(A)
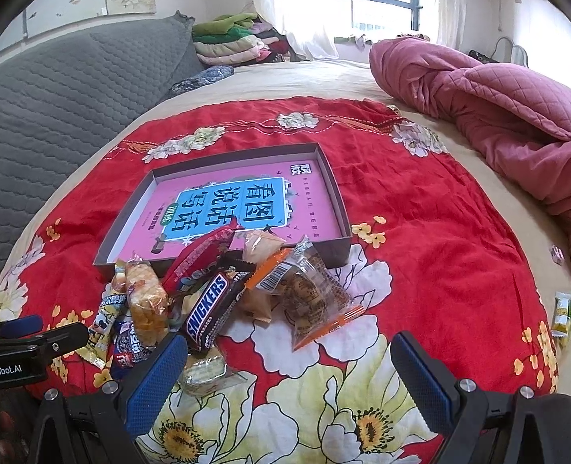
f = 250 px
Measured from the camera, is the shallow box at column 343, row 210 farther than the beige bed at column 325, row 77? No.
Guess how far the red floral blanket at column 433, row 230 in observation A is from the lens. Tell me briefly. About 27.2 centimetres.
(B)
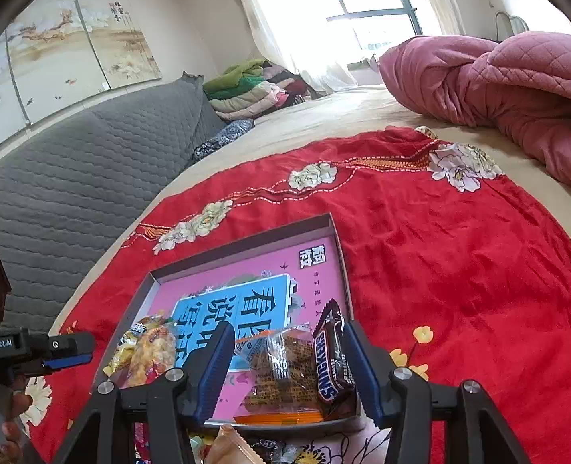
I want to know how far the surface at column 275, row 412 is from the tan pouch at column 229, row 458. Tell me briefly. About 4.6 centimetres.
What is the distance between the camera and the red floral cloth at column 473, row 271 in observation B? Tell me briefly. That's 17.5 centimetres.
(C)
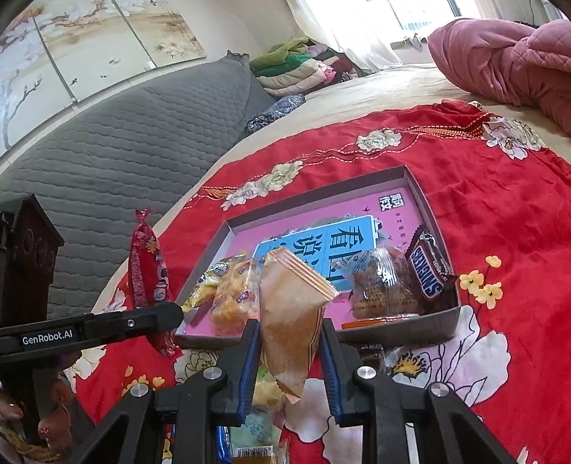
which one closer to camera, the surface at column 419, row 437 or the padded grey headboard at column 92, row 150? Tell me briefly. The surface at column 419, row 437.
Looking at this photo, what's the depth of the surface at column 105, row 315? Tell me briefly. Roughly 10.7 centimetres from the viewpoint.
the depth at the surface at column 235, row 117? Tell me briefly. 128.7 centimetres.
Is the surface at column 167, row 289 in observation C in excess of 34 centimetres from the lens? No.
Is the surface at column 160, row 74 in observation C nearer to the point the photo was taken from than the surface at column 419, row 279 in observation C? No.
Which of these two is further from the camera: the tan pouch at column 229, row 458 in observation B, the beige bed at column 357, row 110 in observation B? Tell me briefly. That would be the beige bed.
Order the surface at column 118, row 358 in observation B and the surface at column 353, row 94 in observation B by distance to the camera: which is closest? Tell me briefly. Looks like the surface at column 118, row 358 in observation B.
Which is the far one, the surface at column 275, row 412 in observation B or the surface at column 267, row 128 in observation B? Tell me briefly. I think the surface at column 267, row 128 in observation B.
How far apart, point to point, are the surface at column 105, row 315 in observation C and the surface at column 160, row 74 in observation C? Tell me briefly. Straight line: 158.5 centimetres.
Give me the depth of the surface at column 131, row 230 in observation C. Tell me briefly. Roughly 70.6 centimetres.
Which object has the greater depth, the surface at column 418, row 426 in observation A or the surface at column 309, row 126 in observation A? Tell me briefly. The more distant is the surface at column 309, row 126 in observation A.
